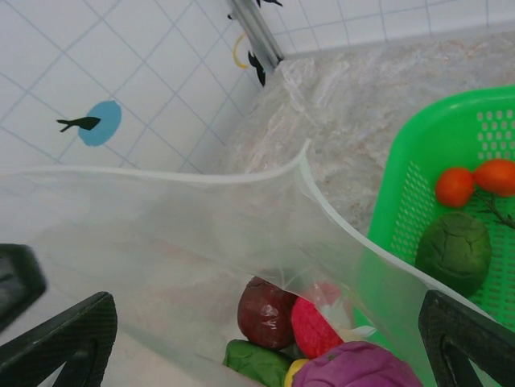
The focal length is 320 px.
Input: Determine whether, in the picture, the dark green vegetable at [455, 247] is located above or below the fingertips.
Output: above
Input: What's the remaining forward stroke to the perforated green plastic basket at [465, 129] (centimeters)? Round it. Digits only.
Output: 23
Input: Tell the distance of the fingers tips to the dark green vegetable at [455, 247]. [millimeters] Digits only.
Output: 232
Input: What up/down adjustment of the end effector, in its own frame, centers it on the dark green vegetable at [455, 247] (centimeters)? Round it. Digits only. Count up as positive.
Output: -8
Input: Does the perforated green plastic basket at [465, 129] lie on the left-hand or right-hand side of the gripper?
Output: right
